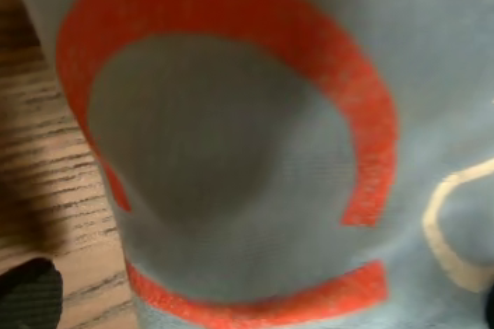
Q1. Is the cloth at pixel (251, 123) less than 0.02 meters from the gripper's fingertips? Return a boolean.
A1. false

